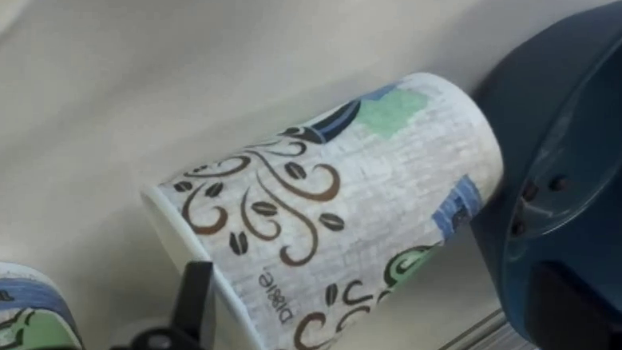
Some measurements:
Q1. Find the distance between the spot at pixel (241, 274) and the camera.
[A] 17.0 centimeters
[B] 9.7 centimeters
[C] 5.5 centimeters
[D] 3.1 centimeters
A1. [A]

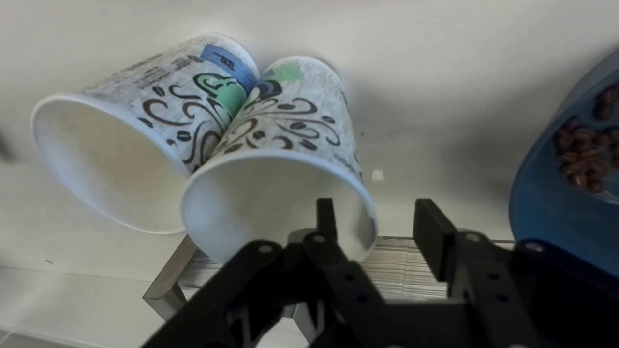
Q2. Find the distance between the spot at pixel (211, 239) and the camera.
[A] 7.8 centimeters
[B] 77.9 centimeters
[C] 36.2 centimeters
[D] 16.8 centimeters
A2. [D]

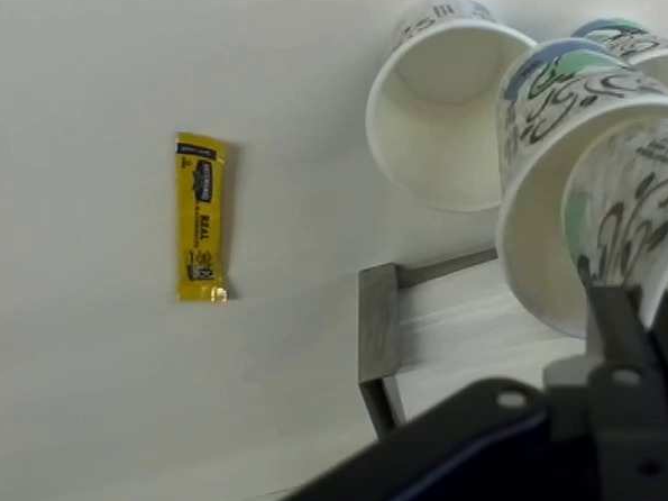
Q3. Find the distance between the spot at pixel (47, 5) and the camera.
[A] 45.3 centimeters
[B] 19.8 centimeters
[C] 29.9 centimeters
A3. [A]

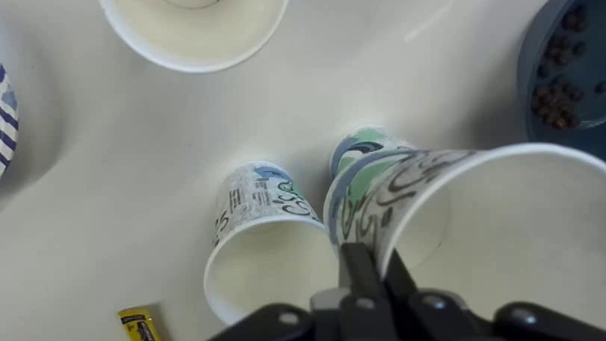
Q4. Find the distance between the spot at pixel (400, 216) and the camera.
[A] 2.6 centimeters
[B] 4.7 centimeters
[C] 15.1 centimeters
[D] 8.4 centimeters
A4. [C]

